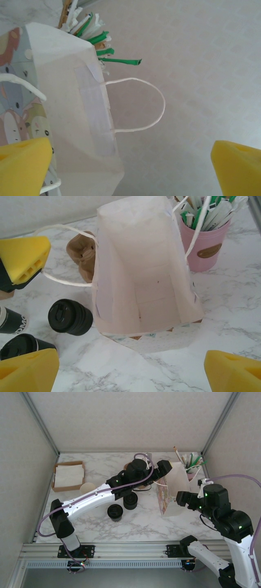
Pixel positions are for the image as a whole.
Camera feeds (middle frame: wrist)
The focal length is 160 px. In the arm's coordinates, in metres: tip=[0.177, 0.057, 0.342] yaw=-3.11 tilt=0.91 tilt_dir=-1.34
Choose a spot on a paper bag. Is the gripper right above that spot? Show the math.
Paper bag: at (143, 277)
Where the gripper would land: (167, 369)
Gap right in the image ~ -0.043 m
Gap up in the image ~ 0.236 m
Image right, in the arm's axes = (cos(yaw), sin(yaw)) = (cos(-3.11), sin(-3.11)) = (-1.000, -0.032)
Image up, in the arm's axes = (-sin(yaw), cos(yaw)) = (0.032, -1.000)
Move = gap right * image right + gap up * image up = -0.043 * (-1.000, -0.032) + 0.236 * (0.032, -1.000) = (0.051, -0.235) m
Target = tip + move = (0.177, 0.057) + (0.051, -0.235) = (0.228, -0.178) m
Distance to move = sqrt(0.051**2 + (-0.235)**2) = 0.240 m
Lined up (within 0.02 m)? 0.240 >= 0.02, so no
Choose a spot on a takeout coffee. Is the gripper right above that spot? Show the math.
Takeout coffee: at (70, 317)
Where the gripper would land: (167, 369)
Gap right in the image ~ -0.218 m
Gap up in the image ~ 0.118 m
Image right, in the arm's axes = (cos(yaw), sin(yaw)) = (cos(-3.11), sin(-3.11)) = (-1.000, -0.032)
Image up, in the arm's axes = (-sin(yaw), cos(yaw)) = (0.032, -1.000)
Move = gap right * image right + gap up * image up = -0.218 * (-1.000, -0.032) + 0.118 * (0.032, -1.000) = (0.222, -0.111) m
Target = tip + move = (0.177, 0.057) + (0.222, -0.111) = (0.399, -0.054) m
Distance to move = sqrt(0.222**2 + (-0.111)**2) = 0.248 m
Lined up (within 0.02 m)? 0.248 >= 0.02, so no
